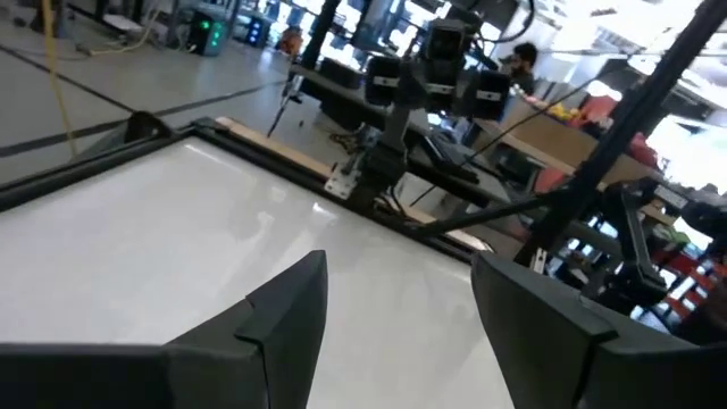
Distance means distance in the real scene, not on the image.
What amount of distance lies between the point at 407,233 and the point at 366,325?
0.27 meters

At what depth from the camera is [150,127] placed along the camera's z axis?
0.63 meters

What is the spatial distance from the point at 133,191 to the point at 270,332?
54.8 cm

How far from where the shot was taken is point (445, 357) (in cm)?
50.6

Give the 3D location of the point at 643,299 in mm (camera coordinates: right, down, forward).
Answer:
(497, 165, 653)

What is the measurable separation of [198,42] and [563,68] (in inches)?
144.88

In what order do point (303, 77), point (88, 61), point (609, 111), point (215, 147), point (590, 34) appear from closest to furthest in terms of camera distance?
point (215, 147)
point (303, 77)
point (609, 111)
point (88, 61)
point (590, 34)

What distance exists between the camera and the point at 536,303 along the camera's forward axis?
0.242 ft

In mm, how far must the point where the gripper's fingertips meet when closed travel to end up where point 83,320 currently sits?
361

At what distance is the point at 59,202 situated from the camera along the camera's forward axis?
43.7 centimetres

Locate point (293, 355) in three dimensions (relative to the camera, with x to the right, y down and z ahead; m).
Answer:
(-0.015, 0.030, 0.074)

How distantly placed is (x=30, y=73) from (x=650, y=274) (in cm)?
324.5

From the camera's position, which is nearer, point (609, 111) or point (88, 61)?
point (609, 111)

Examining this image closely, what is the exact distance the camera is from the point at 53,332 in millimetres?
314

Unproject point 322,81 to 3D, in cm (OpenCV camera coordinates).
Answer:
(-12.2, -34.6, 100.6)

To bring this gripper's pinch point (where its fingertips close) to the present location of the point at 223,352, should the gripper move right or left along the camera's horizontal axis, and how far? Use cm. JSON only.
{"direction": "left", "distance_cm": 3.0}

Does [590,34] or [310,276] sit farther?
[590,34]

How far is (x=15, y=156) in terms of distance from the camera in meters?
1.67

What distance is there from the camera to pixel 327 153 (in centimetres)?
306.6

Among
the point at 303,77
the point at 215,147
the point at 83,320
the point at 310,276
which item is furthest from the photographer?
the point at 303,77

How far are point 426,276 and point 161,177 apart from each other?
0.47 meters

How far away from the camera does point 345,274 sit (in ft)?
1.85

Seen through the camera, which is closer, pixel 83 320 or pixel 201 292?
pixel 83 320

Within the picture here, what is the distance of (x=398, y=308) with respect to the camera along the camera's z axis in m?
0.55

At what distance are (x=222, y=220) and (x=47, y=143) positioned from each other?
1.93 metres

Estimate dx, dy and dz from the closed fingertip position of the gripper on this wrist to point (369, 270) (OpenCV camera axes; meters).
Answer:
(-0.005, 0.084, 0.491)

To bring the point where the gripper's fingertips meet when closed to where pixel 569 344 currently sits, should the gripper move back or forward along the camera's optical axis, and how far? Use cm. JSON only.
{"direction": "back", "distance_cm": 4.5}
